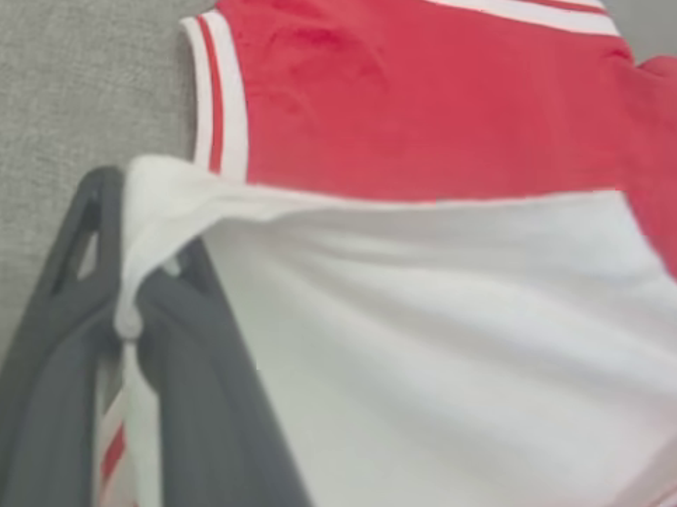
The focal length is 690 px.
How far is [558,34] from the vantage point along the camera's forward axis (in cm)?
31.0

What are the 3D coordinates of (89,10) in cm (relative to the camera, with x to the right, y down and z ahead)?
(-7.8, -7.7, 20.2)

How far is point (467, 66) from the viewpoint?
27.3 centimetres

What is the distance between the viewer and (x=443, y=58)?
26.9 centimetres

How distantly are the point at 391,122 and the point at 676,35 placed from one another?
0.737ft

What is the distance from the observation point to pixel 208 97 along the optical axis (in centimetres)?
20.2

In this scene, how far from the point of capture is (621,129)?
0.979 ft

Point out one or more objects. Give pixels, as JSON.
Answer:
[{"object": "garment", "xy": [530, 240]}]

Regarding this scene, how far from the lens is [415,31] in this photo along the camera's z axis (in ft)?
0.88

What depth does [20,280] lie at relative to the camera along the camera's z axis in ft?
0.52

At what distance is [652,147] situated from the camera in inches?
11.90

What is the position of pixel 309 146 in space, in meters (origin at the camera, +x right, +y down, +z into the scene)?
(-0.009, -0.033, 0.217)
